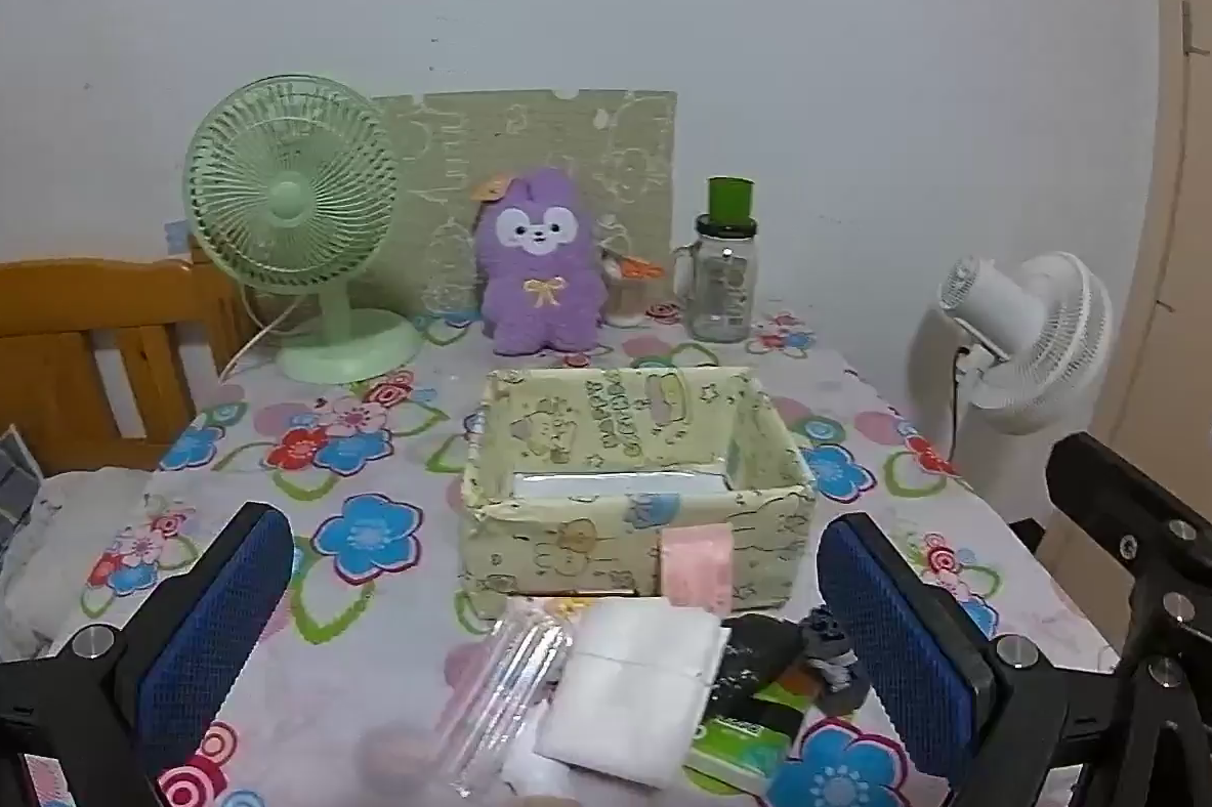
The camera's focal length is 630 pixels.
(1) A curtain is lowered over the photo from its top edge. Which of the green desk fan or the purple plush toy gets covered first?
Solution: the green desk fan
(2) Seen from the reverse side of a transparent slide of this photo, which side of the green desk fan is the purple plush toy on: right or left?
Solution: left
(3) If the purple plush toy and the green desk fan got mixed up and traded places, where would the green desk fan sit relative to the purple plush toy afterward, left or right?
Solution: right
